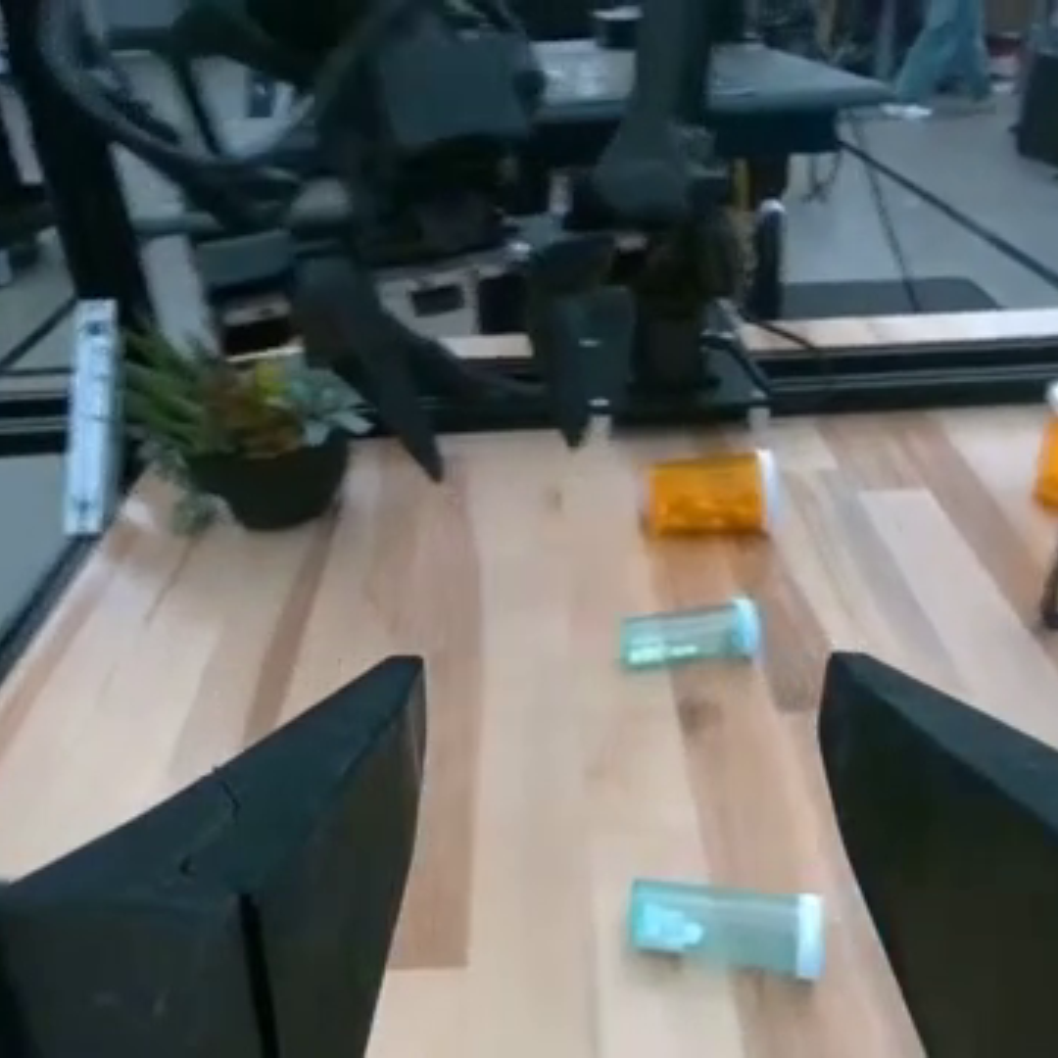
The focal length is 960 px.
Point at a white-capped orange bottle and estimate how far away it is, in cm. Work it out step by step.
Pixel: (712, 495)
Edge pixels: (648, 492), (777, 492)
Size in pixels = 777 − 648 = 129 px
Actual size ≈ 7.0 cm
Distance = focal length × actual size / size in pixels = 960 × 7.0 / 129 = 52.1 cm
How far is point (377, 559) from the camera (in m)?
0.534
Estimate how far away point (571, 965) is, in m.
0.322
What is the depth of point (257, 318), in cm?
35.4
